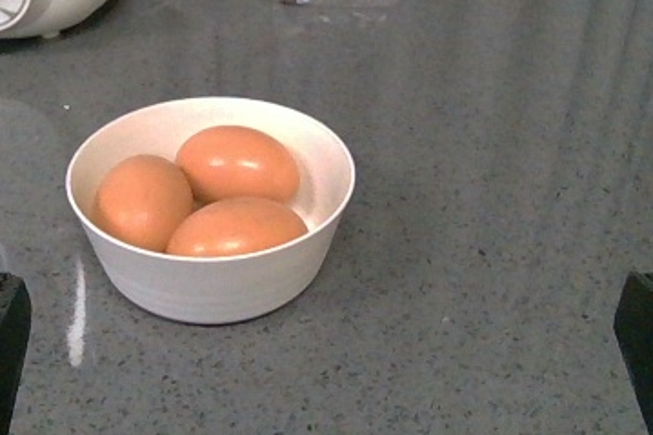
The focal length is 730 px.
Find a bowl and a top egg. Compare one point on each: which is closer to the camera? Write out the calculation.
Bowl: pixel (173, 286), depth ≈ 26.7 cm
Top egg: pixel (226, 159), depth ≈ 32.4 cm
Depths: 26.7 < 32.4
Closer to the camera: bowl
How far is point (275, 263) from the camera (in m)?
0.265
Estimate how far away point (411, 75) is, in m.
0.487
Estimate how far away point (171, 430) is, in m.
0.247
